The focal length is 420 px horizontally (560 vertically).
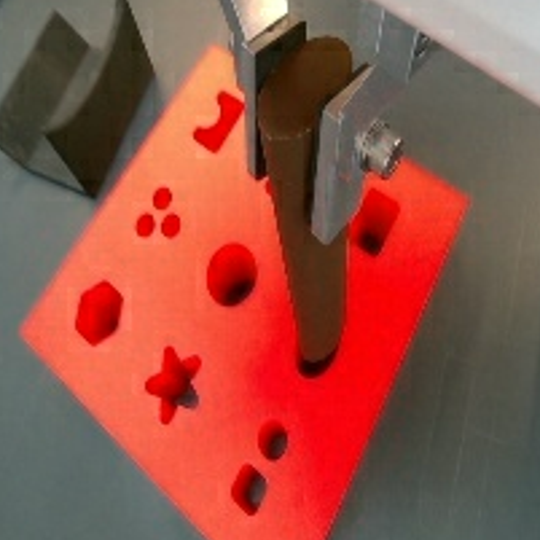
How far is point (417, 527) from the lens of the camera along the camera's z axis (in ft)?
0.892

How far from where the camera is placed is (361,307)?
0.271 meters

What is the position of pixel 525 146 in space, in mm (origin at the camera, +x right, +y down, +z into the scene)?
(213, -78, 347)

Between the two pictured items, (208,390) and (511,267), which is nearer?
(208,390)

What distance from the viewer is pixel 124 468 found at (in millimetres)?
307

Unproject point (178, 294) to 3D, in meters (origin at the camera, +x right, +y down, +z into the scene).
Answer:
(-0.062, 0.012, 0.289)

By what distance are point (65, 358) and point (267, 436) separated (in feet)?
0.465

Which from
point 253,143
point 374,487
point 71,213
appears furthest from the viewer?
point 71,213

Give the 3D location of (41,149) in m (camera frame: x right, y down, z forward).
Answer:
(-0.219, -0.087, 0.403)

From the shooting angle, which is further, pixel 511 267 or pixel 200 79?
pixel 200 79

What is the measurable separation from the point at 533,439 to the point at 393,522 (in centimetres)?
10.4

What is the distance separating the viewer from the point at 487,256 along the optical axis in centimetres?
32.2

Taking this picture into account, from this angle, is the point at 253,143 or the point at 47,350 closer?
the point at 253,143

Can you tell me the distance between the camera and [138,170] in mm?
324

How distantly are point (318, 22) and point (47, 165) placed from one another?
0.924ft

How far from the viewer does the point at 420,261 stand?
0.904ft

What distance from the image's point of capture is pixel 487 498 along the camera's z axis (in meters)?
0.272

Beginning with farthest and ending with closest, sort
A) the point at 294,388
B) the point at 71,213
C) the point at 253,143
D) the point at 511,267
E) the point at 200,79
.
the point at 71,213, the point at 200,79, the point at 511,267, the point at 294,388, the point at 253,143

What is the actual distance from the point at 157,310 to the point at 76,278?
6.6 cm

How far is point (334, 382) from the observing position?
259 mm

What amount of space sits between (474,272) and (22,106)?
413mm

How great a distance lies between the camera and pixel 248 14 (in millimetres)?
119

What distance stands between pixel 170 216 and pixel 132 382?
0.307 feet
